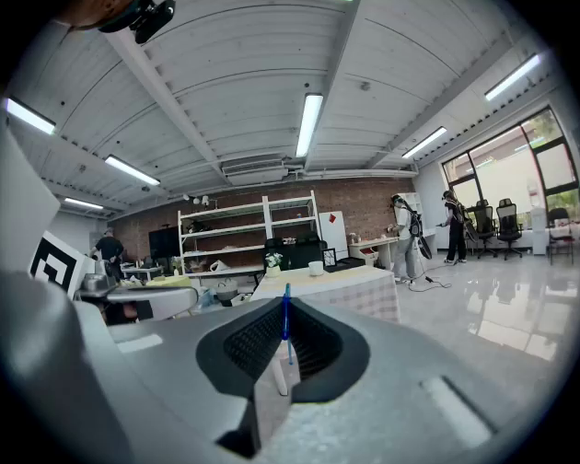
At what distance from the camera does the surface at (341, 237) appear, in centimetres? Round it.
268cm, roughly.

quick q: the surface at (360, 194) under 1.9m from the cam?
no

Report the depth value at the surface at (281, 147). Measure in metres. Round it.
2.46m.

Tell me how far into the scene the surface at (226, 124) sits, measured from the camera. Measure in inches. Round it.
The surface at (226, 124) sits about 65in away.

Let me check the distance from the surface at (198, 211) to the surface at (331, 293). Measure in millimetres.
3474mm

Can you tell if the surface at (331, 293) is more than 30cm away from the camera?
yes

